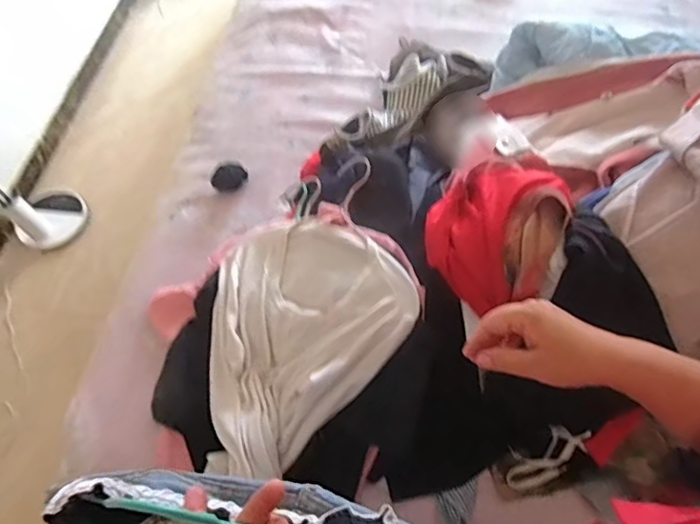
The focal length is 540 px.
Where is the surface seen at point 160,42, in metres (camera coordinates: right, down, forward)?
(-0.649, -0.765, 1.972)

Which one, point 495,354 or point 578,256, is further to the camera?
point 578,256

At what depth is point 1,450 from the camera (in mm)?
1453

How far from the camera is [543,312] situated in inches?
17.85

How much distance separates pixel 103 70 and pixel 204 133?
1.023 m

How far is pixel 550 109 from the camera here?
3.491 feet

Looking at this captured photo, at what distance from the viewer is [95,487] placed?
1.530ft

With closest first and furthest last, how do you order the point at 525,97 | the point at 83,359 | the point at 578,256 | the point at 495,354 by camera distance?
the point at 495,354
the point at 578,256
the point at 525,97
the point at 83,359

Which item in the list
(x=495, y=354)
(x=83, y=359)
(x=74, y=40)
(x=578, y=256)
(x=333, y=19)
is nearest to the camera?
(x=495, y=354)

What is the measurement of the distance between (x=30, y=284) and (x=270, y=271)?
101.1cm

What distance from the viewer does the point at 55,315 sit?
1.609m

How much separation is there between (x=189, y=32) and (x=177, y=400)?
144.3 cm

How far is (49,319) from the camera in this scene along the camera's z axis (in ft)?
5.258

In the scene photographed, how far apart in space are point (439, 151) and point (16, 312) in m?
1.256

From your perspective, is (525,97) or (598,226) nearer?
(598,226)

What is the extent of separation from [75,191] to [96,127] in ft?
0.813

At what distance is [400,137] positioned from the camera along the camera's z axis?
1.104m

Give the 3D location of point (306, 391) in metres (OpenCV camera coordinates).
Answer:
(-0.064, 0.201, 0.857)

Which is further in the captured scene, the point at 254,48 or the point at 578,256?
the point at 254,48

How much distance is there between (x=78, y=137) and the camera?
73.15 inches

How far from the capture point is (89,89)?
199.1 centimetres

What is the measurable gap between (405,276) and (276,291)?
0.801 ft

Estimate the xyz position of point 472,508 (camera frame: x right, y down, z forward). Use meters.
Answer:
(0.198, 0.396, 0.853)
